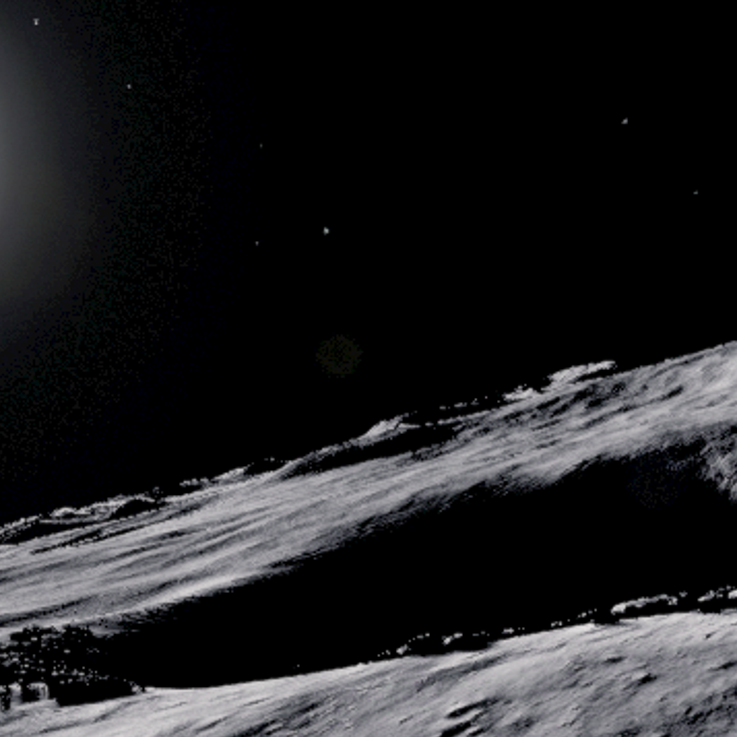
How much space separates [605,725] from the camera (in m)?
12.2

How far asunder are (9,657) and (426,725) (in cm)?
3860

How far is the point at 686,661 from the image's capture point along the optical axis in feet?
46.3

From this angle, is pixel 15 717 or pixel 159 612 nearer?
pixel 15 717

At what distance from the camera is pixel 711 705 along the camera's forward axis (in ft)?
39.1

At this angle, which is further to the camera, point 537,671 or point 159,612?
point 159,612

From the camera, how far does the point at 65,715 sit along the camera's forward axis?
25.0 m

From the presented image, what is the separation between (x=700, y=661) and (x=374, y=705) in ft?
27.2

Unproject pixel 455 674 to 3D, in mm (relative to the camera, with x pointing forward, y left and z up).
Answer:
(17373, -2480, -8476)

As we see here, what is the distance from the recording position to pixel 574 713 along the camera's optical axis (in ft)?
42.8

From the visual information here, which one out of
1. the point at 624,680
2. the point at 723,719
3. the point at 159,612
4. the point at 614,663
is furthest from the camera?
the point at 159,612

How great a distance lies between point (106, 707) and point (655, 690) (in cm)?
1999

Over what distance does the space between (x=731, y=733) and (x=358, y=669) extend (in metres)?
13.2

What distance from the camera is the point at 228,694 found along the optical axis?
2245 cm

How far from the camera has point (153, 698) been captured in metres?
24.3

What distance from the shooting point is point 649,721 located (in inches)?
469

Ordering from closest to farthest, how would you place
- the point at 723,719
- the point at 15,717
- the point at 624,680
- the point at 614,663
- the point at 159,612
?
1. the point at 723,719
2. the point at 624,680
3. the point at 614,663
4. the point at 15,717
5. the point at 159,612

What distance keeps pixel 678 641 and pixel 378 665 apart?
9.96m

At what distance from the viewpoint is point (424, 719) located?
15.0 m

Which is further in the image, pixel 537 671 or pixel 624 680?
pixel 537 671

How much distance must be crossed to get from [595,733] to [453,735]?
10.6 ft

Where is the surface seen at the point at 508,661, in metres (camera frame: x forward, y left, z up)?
(17.24, -3.95, -8.17)

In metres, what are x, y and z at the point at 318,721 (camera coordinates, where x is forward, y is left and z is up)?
(16.86, 1.13, -9.22)
